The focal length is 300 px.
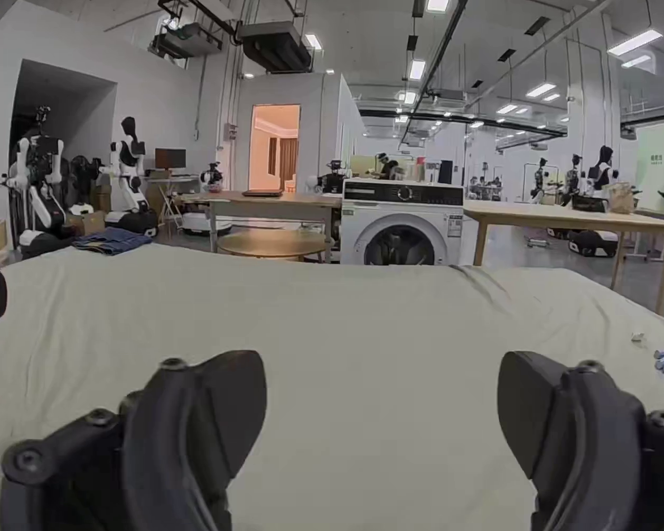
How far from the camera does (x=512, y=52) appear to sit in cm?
624.2

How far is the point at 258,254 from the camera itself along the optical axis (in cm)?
161.8

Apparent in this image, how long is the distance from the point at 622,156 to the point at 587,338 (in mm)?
6824

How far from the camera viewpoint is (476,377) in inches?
16.19

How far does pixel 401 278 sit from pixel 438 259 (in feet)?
2.013

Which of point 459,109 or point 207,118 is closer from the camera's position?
point 207,118

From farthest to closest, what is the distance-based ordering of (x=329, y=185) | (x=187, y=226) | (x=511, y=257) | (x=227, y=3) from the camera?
(x=227, y=3), (x=187, y=226), (x=511, y=257), (x=329, y=185)

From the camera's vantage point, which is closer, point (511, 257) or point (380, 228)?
point (380, 228)

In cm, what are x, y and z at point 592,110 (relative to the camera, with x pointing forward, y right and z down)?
(391.1, 527.3, -301.4)

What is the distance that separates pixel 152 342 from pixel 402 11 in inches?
321.26

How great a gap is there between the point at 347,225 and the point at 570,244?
3804 mm

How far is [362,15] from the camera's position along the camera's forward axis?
5.694 m

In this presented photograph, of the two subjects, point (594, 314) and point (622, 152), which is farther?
point (622, 152)

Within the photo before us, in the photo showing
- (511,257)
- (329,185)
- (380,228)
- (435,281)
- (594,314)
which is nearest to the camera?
(594,314)

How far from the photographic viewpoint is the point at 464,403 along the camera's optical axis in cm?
36.3

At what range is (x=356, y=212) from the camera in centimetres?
137.5

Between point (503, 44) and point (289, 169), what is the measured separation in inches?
281.17

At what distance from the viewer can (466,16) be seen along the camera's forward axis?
5.079 m

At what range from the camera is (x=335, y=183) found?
2.726m

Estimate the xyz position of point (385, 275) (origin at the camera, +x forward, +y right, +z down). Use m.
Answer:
(0.907, 0.163, 0.030)

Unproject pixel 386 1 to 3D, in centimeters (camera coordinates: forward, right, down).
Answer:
(500.6, 103.0, -605.1)

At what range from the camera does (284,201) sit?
152.8 cm

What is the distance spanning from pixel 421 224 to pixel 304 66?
571.5 centimetres
